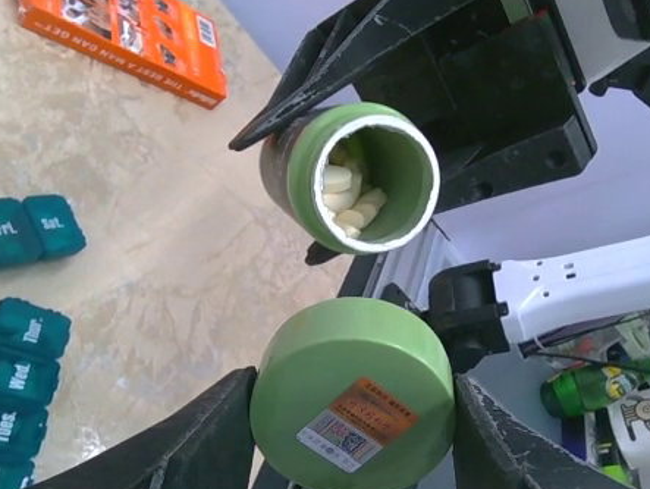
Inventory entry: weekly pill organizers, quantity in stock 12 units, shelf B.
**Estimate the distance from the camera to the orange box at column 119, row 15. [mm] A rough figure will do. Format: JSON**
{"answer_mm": 515}

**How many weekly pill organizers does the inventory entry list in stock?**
12 units

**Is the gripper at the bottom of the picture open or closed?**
Partly open, around a lid

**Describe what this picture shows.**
Over a beige marbled surface, one black gripper holds an open green bottle of pale tablets while another holds a green lid with a sticker, with teal pill boxes and an orange box nearby.

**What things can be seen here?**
A green bottle of pills, a green lid, teal day-labelled pill boxes, an orange box, robot grippers and a green bottle in the background.

